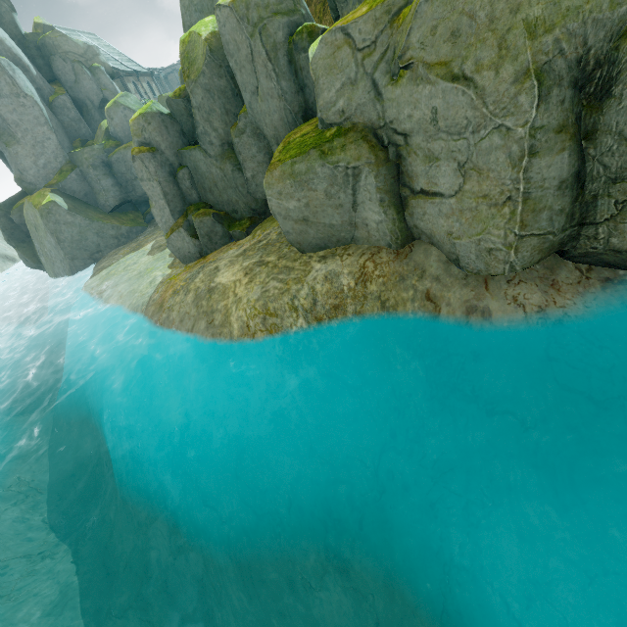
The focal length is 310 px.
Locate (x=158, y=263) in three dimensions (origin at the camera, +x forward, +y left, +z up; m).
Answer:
(17.38, 8.61, 2.80)

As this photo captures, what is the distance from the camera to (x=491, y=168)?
5234 millimetres

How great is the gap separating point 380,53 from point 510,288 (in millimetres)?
5323

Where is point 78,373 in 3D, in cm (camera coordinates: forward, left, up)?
(1631, 1221, -314)

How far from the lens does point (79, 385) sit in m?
16.6

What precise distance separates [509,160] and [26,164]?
3236 cm

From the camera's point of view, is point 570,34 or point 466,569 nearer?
point 570,34

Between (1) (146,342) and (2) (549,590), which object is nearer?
(2) (549,590)

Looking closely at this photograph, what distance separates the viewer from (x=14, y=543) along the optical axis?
13.0 meters

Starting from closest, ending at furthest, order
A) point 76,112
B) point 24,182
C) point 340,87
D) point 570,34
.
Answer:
point 570,34 < point 340,87 < point 24,182 < point 76,112

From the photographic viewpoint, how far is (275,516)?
27.0 feet

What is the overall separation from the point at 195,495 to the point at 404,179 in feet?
33.1

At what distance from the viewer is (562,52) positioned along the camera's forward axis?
13.8ft

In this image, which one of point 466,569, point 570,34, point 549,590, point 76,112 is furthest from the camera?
point 76,112

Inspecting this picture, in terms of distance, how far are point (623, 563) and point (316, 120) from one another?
10.7 m

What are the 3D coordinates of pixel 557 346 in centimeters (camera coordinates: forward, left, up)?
(578, -450, -60)

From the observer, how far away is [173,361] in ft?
34.7

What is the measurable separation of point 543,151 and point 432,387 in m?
4.81

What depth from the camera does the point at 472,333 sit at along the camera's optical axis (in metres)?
6.47

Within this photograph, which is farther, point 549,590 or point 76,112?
point 76,112

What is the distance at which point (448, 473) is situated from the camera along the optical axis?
6637 millimetres

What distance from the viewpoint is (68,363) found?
18.0m

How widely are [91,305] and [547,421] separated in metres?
20.2
